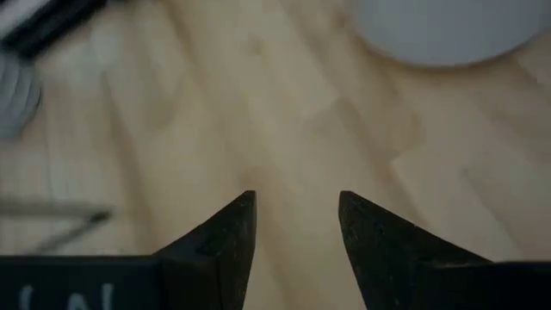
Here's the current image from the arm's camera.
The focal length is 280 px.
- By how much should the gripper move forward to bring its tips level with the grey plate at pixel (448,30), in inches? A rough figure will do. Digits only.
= 8
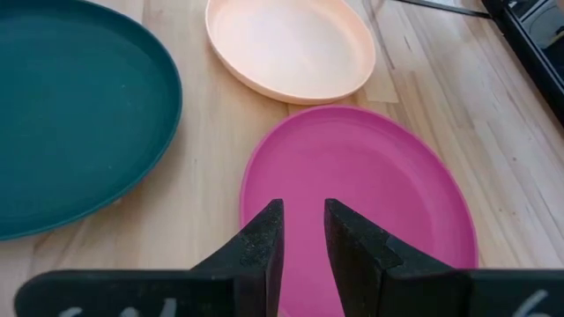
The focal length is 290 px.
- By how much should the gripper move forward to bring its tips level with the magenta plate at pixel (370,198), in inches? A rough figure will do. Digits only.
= 5
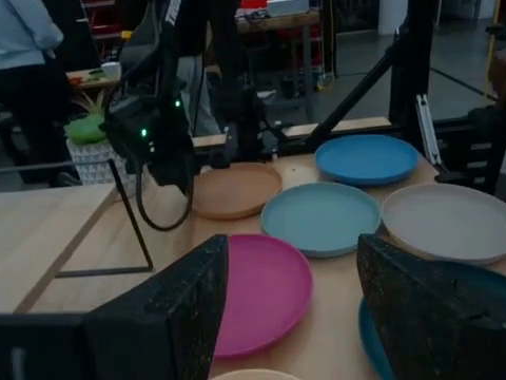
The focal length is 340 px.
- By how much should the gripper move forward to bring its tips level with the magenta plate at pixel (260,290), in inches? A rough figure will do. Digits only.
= 11
